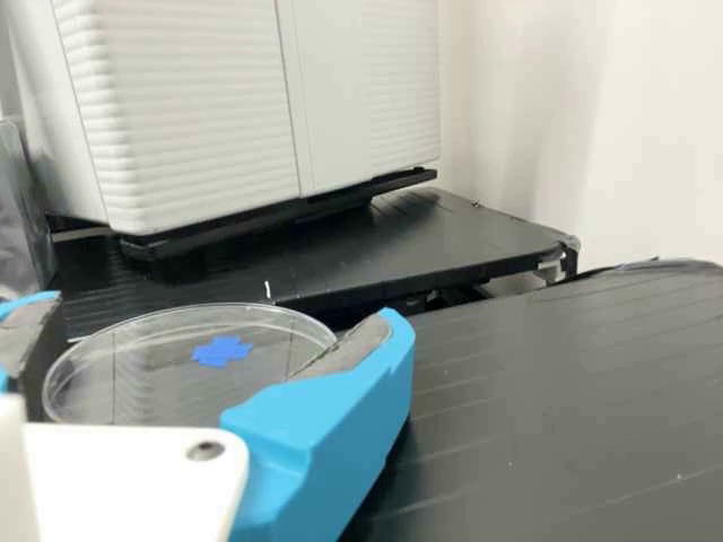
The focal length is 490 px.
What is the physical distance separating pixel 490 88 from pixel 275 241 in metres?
0.26

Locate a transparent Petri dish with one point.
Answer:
[147,368]

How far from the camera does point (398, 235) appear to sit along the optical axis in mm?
385

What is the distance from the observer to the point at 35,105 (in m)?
0.35

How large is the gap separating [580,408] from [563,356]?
3.0 centimetres

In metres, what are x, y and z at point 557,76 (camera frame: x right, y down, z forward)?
(0.158, -0.161, 0.411)

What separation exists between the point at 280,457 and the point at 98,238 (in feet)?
1.52

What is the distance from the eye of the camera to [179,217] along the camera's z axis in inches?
12.41

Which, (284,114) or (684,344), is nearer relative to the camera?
(684,344)

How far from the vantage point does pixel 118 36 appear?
273 millimetres

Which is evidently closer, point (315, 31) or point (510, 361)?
point (510, 361)

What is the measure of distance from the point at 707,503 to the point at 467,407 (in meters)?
0.06

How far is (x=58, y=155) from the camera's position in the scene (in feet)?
1.14

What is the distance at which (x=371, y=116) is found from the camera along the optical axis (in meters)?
0.42

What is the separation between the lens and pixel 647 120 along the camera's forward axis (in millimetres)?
359

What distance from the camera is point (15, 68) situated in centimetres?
35.5

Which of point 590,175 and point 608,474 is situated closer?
point 608,474

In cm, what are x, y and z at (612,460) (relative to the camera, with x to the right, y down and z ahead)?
(6.3, 4.9, 12.8)
